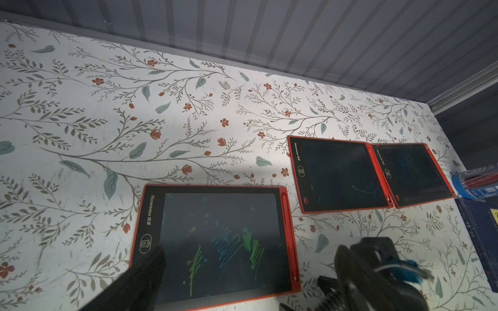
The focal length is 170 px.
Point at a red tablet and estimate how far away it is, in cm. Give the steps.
Position in the image: (215, 242)
Opposite edges: (132, 250), (293, 239)
Apparent span = sqrt((293 - 132)^2 + (250 - 239)^2) = 161 px
Actual span: about 21.9 cm
Depth = focal length * actual span / apparent span = 170 * 21.9 / 161 = 23.1 cm
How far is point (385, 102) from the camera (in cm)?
51.7
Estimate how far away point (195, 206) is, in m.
0.249
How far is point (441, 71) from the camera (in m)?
0.505
